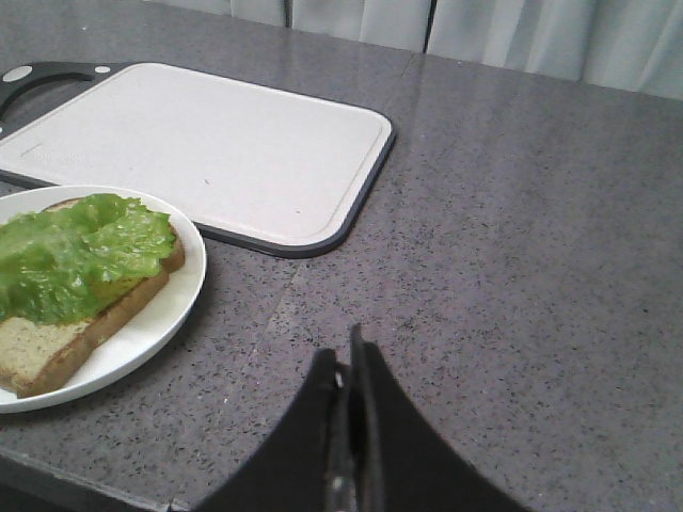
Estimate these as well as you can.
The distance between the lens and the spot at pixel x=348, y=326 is 13in.
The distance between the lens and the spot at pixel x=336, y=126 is 21in.
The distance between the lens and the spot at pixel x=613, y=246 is 16in.
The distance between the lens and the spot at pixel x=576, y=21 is 25in.
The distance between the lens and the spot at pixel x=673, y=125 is 24in.
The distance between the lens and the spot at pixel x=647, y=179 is 20in.
